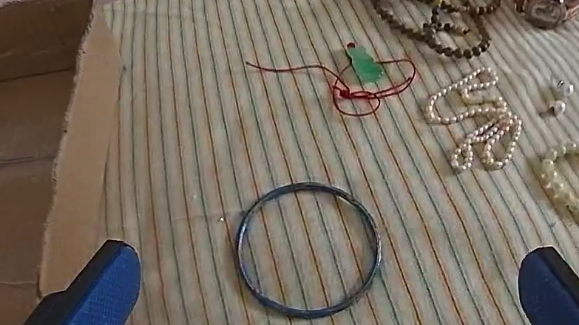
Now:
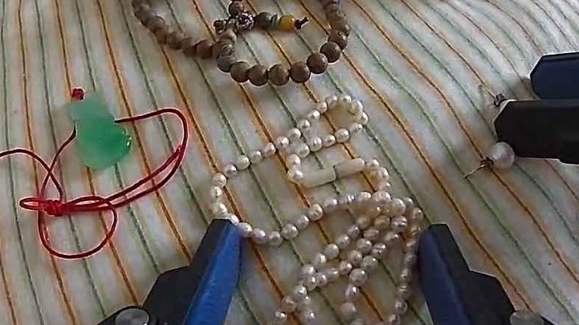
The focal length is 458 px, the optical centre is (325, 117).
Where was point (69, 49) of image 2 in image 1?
[335, 21]
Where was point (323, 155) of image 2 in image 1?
[477, 91]
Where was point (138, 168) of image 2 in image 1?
[387, 83]
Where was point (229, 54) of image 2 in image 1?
[434, 40]
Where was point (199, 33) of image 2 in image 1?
[414, 27]
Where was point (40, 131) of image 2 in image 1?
[326, 60]
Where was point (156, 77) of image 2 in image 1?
[393, 45]
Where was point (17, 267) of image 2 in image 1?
[319, 120]
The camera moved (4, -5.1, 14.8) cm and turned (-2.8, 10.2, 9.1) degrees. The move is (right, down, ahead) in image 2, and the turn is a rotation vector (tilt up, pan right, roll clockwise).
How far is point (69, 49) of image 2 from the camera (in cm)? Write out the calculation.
In image 1: (335, 21)
Lens distortion: too large to triangulate
Depth ~ 15.5 cm
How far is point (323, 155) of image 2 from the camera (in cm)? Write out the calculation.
In image 1: (477, 91)
Lens distortion: too large to triangulate
Depth ~ 13.4 cm
